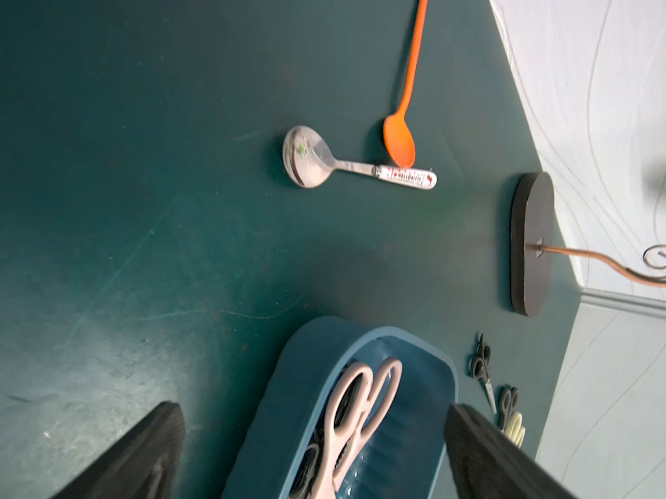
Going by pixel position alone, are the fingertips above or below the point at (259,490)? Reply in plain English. The fingertips appear above the point at (259,490) in the image.
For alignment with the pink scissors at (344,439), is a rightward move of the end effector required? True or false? True.
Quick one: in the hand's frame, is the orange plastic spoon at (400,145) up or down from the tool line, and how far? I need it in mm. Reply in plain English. In gripper coordinates, the vertical correction needed to align with the orange plastic spoon at (400,145) is 54 millimetres up.
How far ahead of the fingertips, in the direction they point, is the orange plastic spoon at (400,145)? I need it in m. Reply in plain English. Only counting the approach direction, the orange plastic spoon at (400,145) is forward of the fingertip plane by 0.199 metres.
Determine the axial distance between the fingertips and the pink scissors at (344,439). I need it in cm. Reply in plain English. The remaining forward travel before the fingers are even with the pink scissors at (344,439) is 7.6 centimetres.
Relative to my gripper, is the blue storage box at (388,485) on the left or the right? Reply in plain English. To line up with the blue storage box at (388,485), the gripper must shift right.
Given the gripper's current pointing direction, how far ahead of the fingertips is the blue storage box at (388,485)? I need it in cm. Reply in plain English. For the fingertips to be even with the blue storage box at (388,485), the arm must advance 8.2 centimetres.
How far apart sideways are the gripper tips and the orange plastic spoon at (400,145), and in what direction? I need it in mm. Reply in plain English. Seen from the wrist camera, the orange plastic spoon at (400,145) is offset from the fingertips by 71 millimetres right.
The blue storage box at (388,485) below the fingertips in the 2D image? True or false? True.
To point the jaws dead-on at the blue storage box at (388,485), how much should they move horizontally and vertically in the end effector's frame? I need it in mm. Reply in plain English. Aligning the claw with the blue storage box at (388,485) in gripper coordinates takes 63 millimetres right and 195 millimetres down.
